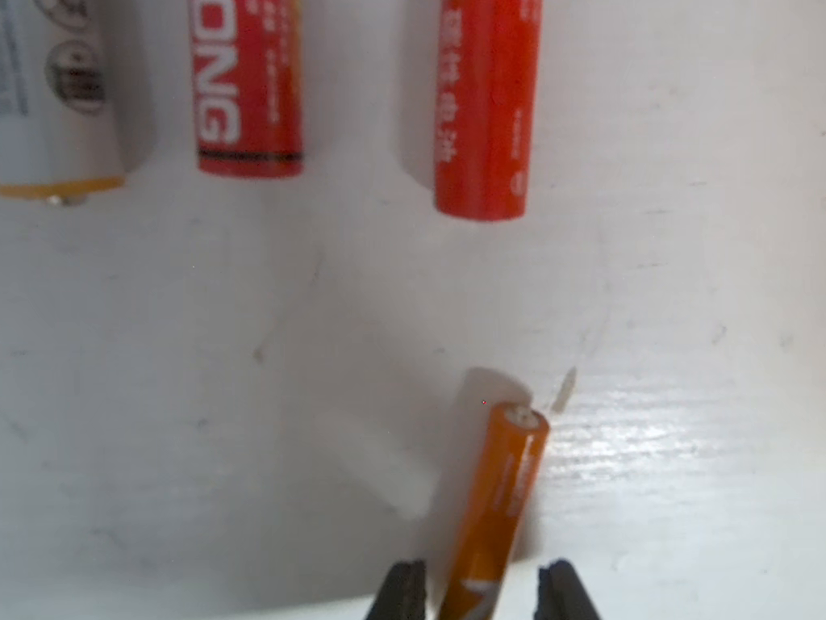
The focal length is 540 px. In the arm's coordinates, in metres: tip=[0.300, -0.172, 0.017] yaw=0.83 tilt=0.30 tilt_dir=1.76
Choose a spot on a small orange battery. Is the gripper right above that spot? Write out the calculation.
Small orange battery: at (497, 498)
Spot straight below the gripper: (486, 584)
Offset right in the picture: about 0.001 m
Offset up in the picture: about 0.016 m
Picture right, in the arm's axes = (cos(yaw), sin(yaw)) = (cos(0.83), sin(0.83)) = (0.675, 0.738)
Picture up, in the arm's axes = (-sin(yaw), cos(yaw)) = (-0.738, 0.675)
Move = offset right * picture right + offset up * picture up = 0.001 * (0.675, 0.738) + 0.016 * (-0.738, 0.675) = (-0.011, 0.012) m
Goal = tip + move = (0.300, -0.172) + (-0.011, 0.012) = (0.289, -0.160) m
Length of the move = sqrt((-0.011)^2 + 0.012^2) = 0.016 m
Lined up (within 0.02 m)? 0.016 < 0.02, so yes
